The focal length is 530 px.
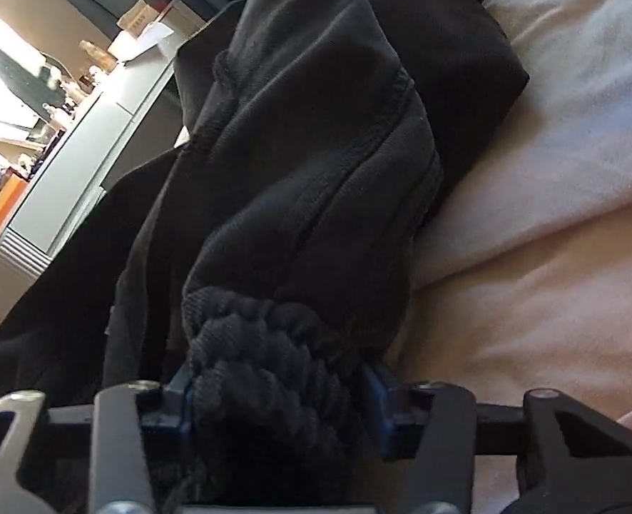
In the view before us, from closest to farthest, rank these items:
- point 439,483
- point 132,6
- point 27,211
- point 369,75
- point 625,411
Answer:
point 439,483, point 625,411, point 369,75, point 27,211, point 132,6

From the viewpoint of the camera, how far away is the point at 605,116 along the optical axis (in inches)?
8.03

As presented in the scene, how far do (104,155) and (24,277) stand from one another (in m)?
0.42

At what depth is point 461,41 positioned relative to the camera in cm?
25.7

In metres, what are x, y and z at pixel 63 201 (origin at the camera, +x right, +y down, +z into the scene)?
(-0.643, -0.139, 1.246)

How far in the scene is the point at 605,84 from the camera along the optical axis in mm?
214

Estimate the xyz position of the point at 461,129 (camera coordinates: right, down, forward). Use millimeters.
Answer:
(72, -62, 248)

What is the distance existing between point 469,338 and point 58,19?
2.17m

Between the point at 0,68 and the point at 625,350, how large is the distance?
6.408 feet

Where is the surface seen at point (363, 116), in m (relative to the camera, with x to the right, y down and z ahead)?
(0.018, -0.052, 0.193)

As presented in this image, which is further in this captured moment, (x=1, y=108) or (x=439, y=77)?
(x=1, y=108)

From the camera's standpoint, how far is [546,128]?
23.0 cm

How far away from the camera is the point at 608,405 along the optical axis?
141mm

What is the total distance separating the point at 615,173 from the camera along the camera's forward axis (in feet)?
0.60

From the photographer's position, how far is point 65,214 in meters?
1.24

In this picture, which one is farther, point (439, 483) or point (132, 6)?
point (132, 6)

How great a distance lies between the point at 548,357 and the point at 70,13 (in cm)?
224.6

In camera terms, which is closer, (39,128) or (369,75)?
(369,75)

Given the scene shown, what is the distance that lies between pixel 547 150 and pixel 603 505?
0.20 metres

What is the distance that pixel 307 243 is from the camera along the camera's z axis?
155 mm

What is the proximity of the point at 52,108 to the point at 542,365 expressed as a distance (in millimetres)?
1851

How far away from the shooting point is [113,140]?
140.9 centimetres

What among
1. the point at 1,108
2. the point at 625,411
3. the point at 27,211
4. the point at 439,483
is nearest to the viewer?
the point at 439,483
